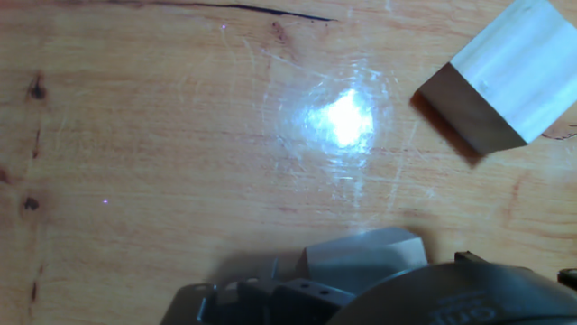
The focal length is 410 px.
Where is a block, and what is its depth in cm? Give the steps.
Location: (501, 91)
Edges: (476, 36), (553, 121)
Apparent size = √((553 − 476)² + (121 − 36)²) = 115 px
Actual size ≈ 5.8 cm
Depth = focal length × actual size ÷ apparent size = 410 × 5.8 ÷ 115 = 20.7 cm
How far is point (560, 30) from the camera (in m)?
0.209
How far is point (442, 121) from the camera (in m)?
0.265
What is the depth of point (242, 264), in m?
0.259
